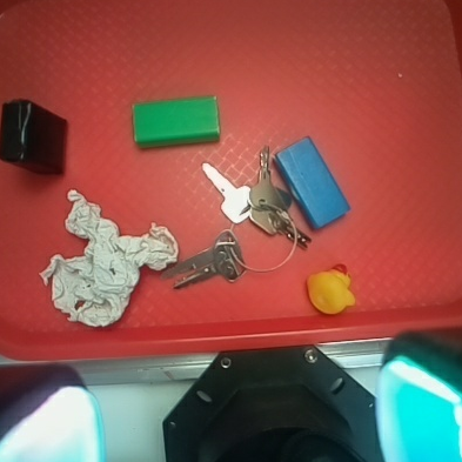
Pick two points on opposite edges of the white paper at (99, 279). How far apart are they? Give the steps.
Physical size ≈ 7.1 cm
Opposite edges: (82, 323), (119, 233)
Size in pixels = √((119 - 82)² + (323 - 233)²) = 97 px
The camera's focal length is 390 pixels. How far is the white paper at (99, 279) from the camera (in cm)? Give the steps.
Distance from the camera = focal length · physical size / size in pixels = 390 · 7.1 / 97 = 28.5 cm
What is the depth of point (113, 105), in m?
0.301
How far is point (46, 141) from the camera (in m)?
0.276
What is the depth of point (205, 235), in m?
0.295
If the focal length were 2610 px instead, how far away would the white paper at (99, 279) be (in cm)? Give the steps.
Distance from the camera = focal length · physical size / size in pixels = 2610 · 7.1 / 97 = 191.0 cm
